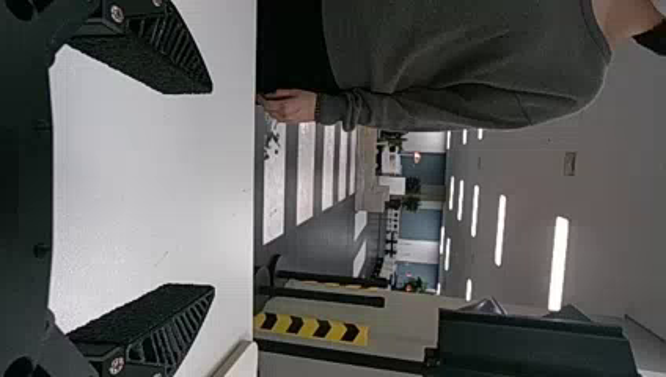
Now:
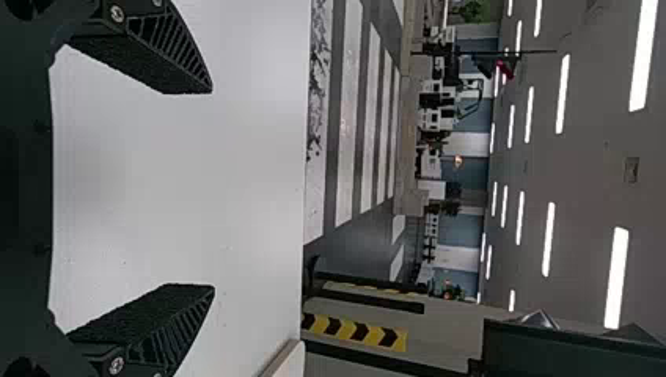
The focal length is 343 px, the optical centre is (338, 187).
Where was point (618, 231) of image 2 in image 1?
[559, 220]
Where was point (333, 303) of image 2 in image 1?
[296, 302]
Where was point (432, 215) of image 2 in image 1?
[393, 211]
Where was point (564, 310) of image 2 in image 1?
[515, 296]
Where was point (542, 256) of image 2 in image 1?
[495, 247]
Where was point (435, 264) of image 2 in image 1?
[397, 258]
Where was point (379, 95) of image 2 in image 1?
hidden
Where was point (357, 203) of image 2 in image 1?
[318, 200]
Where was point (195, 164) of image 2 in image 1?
[129, 167]
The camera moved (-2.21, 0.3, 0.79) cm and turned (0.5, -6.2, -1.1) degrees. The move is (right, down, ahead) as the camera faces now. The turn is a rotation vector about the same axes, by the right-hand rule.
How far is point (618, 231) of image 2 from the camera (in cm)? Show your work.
Same point in image 1: (559, 220)
Lens distortion: small
With the camera's turn undone = (559, 220) rotated by (-0.5, 6.2, 1.1) degrees = (615, 231)
Parallax in x = 615 - 618 = -3 px, too small to triangulate
Depth: about 342.2 cm
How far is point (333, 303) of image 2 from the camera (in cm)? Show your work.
Same point in image 1: (296, 302)
Lens distortion: small
With the camera's turn undone = (296, 302) rotated by (-0.5, 6.2, 1.1) degrees = (331, 304)
Parallax in x = 331 - 333 = -2 px, too small to triangulate
Depth: about 257.4 cm
